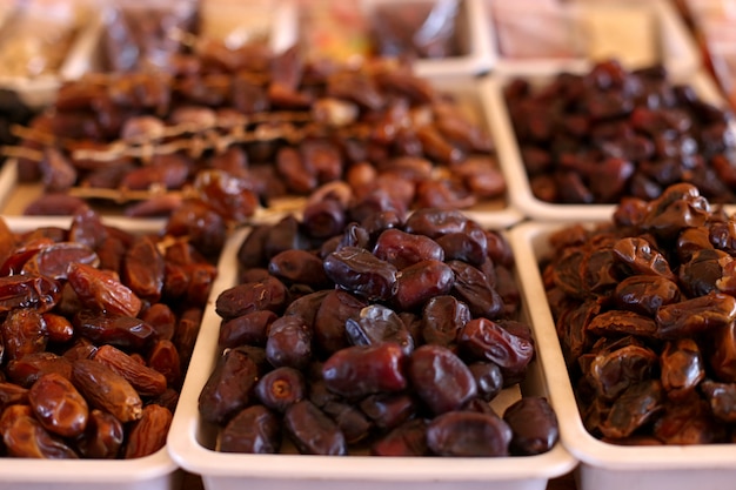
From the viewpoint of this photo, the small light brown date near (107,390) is 50.1cm away.
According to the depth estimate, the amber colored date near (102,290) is 53.7cm from the camera.
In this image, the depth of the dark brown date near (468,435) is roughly 47.9cm.
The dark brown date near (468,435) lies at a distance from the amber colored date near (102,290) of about 18.4cm.
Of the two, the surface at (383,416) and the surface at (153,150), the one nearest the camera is the surface at (383,416).
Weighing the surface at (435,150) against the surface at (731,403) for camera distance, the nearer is the surface at (731,403).
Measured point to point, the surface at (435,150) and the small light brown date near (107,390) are 28.6cm apart.
